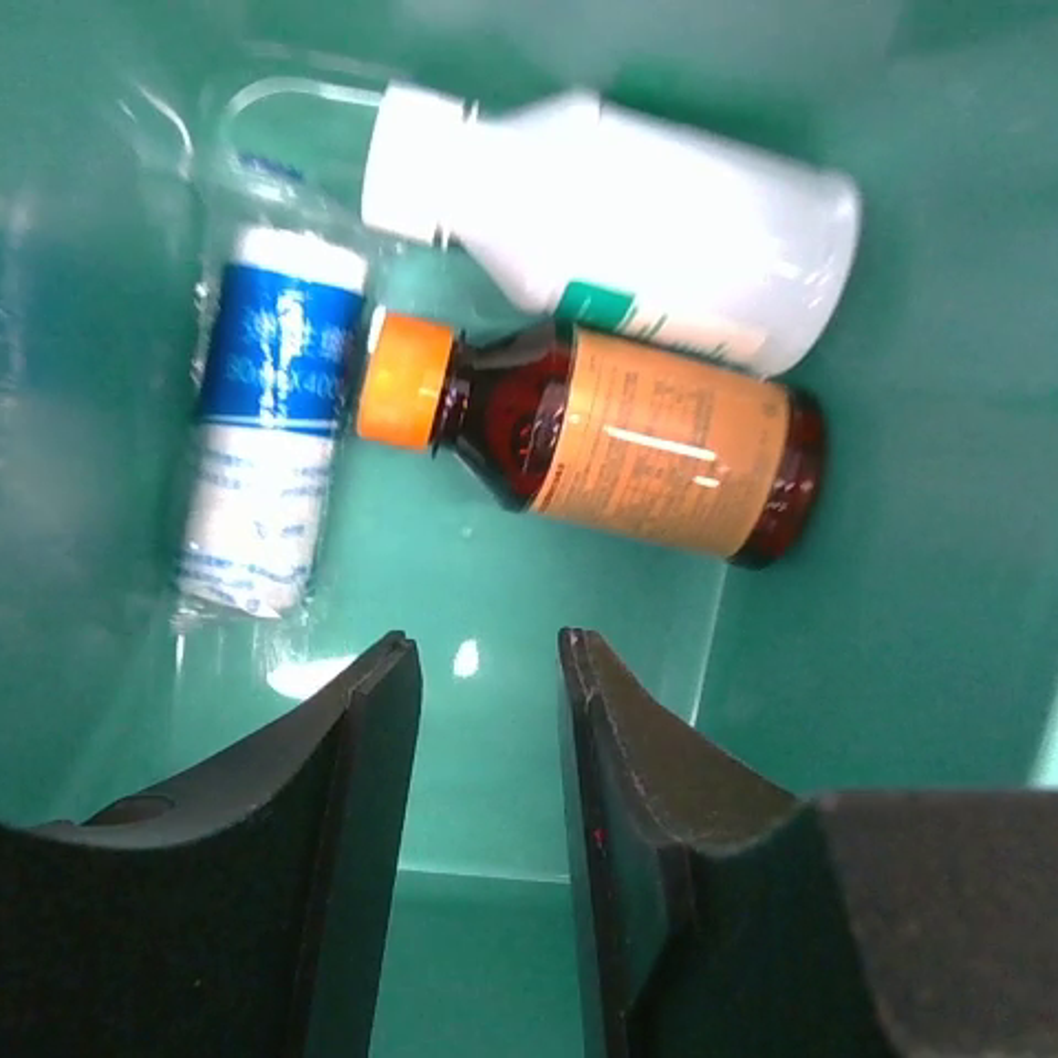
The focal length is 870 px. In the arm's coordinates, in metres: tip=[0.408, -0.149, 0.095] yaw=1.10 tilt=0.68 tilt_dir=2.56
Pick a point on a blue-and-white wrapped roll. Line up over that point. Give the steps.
Blue-and-white wrapped roll: at (267, 419)
Where the gripper would land: (471, 550)
Offset right in the image: about -0.044 m
Offset up in the image: about 0.037 m
Image right, in the arm's axes = (cos(yaw), sin(yaw)) = (cos(1.10), sin(1.10)) = (0.454, 0.891)
Image up, in the arm's axes = (-sin(yaw), cos(yaw)) = (-0.891, 0.454)
Move = offset right * image right + offset up * image up = -0.044 * (0.454, 0.891) + 0.037 * (-0.891, 0.454) = (-0.053, -0.022) m
New position = tip + move = (0.408, -0.149) + (-0.053, -0.022) = (0.355, -0.171) m
Length of the move = sqrt((-0.053)^2 + (-0.022)^2) = 0.057 m
Lined up before moving (within 0.02 m)? 0.057 >= 0.02, so no
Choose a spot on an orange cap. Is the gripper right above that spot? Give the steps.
Orange cap: at (404, 380)
Where the gripper would land: (471, 550)
Offset right in the image: about -0.015 m
Offset up in the image: about 0.044 m
Image right, in the arm's axes = (cos(yaw), sin(yaw)) = (cos(1.10), sin(1.10)) = (0.454, 0.891)
Image up, in the arm's axes = (-sin(yaw), cos(yaw)) = (-0.891, 0.454)
Move = offset right * image right + offset up * image up = -0.015 * (0.454, 0.891) + 0.044 * (-0.891, 0.454) = (-0.046, 0.007) m
New position = tip + move = (0.408, -0.149) + (-0.046, 0.007) = (0.362, -0.142) m
Length of the move = sqrt((-0.046)^2 + 0.007^2) = 0.047 m
Lined up (within 0.02 m)? 0.047 >= 0.02, so no
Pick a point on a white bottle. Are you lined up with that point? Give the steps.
White bottle: at (631, 221)
Where the gripper would land: (471, 550)
Offset right in the image: about 0.031 m
Offset up in the image: about 0.075 m
Image right, in the arm's axes = (cos(yaw), sin(yaw)) = (cos(1.10), sin(1.10)) = (0.454, 0.891)
Image up, in the arm's axes = (-sin(yaw), cos(yaw)) = (-0.891, 0.454)
Move = offset right * image right + offset up * image up = 0.031 * (0.454, 0.891) + 0.075 * (-0.891, 0.454) = (-0.053, 0.062) m
New position = tip + move = (0.408, -0.149) + (-0.053, 0.062) = (0.355, -0.087) m
Length of the move = sqrt((-0.053)^2 + 0.062^2) = 0.082 m
Lined up (within 0.02 m)? 0.082 >= 0.02, so no
